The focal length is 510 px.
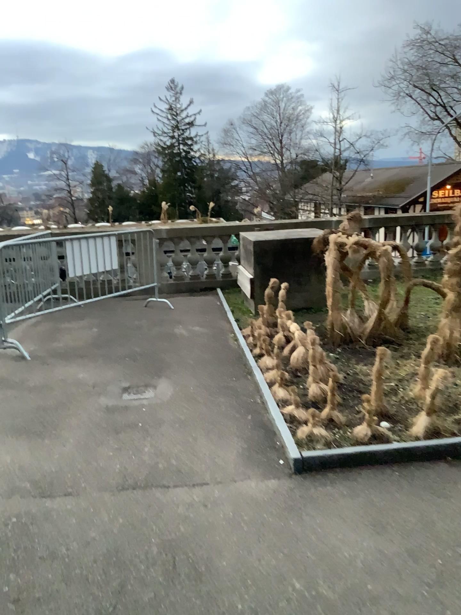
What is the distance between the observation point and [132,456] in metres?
3.06

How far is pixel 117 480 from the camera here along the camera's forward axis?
2.80 metres

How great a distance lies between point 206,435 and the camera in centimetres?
333

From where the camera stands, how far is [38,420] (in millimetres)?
3633

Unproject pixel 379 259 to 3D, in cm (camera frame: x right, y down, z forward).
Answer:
(137, -38, 469)

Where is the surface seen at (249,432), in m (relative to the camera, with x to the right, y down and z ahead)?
(0.13, 0.86, 3.35)

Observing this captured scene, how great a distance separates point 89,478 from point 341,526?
1377mm

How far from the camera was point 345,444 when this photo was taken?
9.68 feet

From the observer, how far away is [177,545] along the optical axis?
2260mm

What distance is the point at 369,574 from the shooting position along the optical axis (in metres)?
2.05

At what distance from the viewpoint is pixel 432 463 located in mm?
2840

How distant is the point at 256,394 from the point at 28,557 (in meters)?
2.10

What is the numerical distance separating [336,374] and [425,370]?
0.68 m

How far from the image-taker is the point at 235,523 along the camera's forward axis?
2396 mm

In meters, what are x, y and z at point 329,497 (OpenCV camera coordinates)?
(0.50, 0.99, 2.57)

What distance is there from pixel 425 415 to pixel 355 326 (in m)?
1.77

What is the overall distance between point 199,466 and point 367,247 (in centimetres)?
284

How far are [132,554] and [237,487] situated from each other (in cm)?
69
